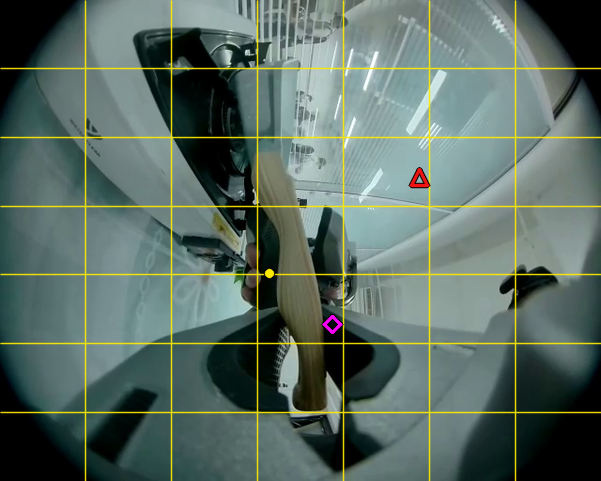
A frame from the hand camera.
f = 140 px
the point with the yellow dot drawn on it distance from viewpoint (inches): 5.0
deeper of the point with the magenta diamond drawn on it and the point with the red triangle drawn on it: point with the red triangle drawn on it
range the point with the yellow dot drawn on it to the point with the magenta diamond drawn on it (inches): 2.9
